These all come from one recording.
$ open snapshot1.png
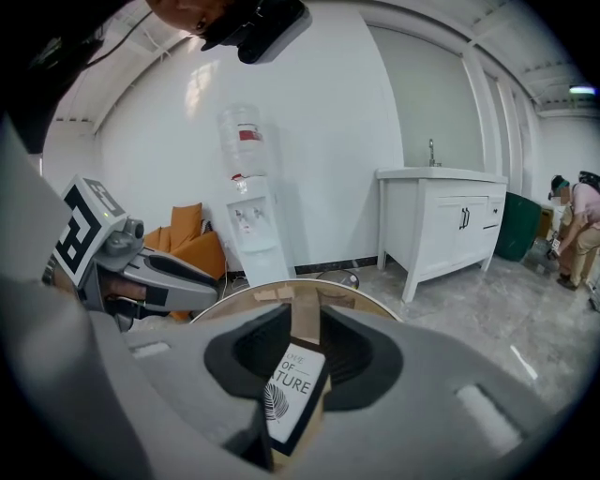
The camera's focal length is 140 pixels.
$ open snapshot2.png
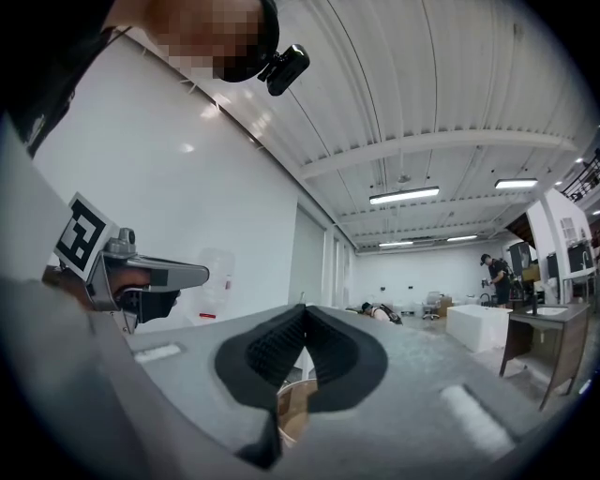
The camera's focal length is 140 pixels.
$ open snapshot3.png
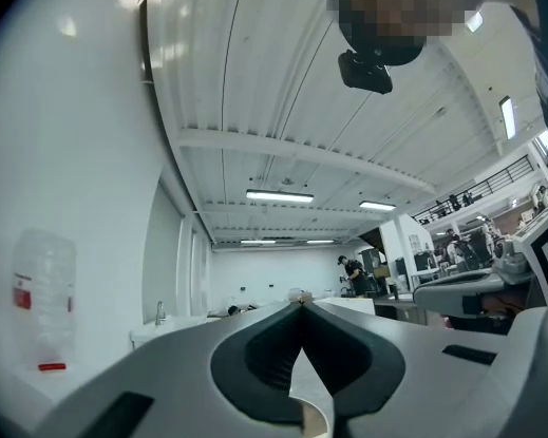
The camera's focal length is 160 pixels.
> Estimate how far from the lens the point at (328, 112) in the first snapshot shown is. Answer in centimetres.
82.3 centimeters.
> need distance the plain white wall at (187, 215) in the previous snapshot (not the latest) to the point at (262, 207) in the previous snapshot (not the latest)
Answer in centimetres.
84.3 centimeters.
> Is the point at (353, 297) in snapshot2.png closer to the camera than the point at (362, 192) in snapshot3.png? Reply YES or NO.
NO.
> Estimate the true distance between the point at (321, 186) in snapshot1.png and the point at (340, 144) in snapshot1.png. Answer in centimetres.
35.0 centimeters.
